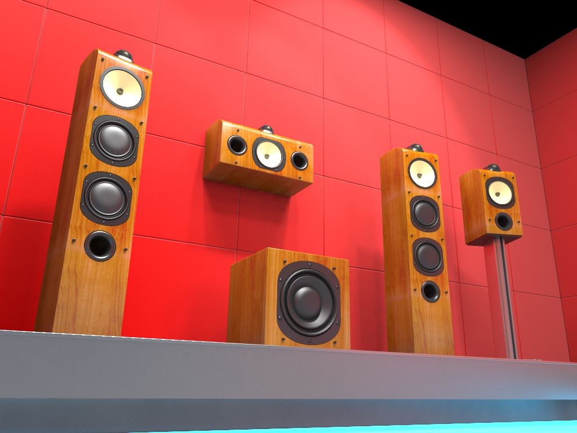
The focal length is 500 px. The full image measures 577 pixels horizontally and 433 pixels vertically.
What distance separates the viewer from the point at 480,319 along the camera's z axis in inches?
122

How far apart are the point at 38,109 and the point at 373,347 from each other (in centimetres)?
199

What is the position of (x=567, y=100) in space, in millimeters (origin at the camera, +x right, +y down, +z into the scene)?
(2105, -879, 3774)

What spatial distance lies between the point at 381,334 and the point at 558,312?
5.24 ft

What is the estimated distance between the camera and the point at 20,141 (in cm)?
208

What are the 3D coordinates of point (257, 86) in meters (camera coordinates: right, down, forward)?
(-0.17, -0.72, 2.75)

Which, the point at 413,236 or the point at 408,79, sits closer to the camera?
the point at 413,236

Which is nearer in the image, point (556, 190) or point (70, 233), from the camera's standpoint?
point (70, 233)

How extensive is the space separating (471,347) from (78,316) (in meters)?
2.35

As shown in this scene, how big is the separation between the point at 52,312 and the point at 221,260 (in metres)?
0.97

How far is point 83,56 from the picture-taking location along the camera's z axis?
91.0 inches

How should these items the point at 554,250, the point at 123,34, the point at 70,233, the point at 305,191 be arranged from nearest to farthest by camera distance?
1. the point at 70,233
2. the point at 123,34
3. the point at 305,191
4. the point at 554,250

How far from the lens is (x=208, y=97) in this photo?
258cm

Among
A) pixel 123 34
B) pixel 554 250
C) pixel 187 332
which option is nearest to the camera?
pixel 187 332

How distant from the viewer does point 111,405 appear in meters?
1.45

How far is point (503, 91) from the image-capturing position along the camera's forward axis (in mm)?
3903

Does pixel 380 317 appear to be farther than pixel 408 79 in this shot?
No

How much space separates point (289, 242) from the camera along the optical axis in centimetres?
258

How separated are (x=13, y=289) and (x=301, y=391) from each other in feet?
3.91

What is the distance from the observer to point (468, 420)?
2076 millimetres

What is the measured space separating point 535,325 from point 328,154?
1.85 m

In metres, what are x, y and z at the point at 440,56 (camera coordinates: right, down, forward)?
(1.10, -1.16, 3.63)

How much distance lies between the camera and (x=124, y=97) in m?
1.79
